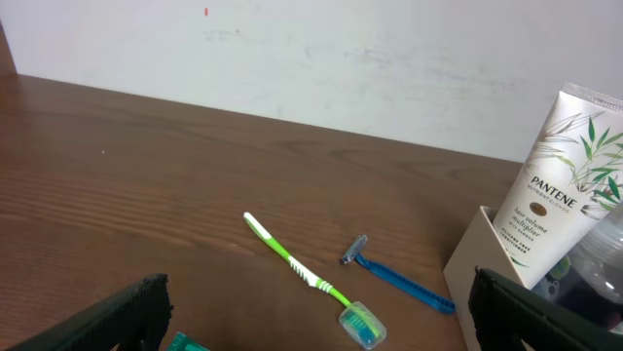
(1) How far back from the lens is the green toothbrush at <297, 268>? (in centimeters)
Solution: 30.6 centimeters
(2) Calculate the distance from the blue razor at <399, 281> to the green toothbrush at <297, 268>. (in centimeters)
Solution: 10.4 centimeters
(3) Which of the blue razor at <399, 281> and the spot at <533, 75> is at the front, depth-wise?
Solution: the blue razor at <399, 281>
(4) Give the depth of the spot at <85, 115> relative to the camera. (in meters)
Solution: 0.507 meters
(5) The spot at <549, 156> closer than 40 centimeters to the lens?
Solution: yep
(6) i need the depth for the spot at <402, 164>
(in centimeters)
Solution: 54.9 centimeters
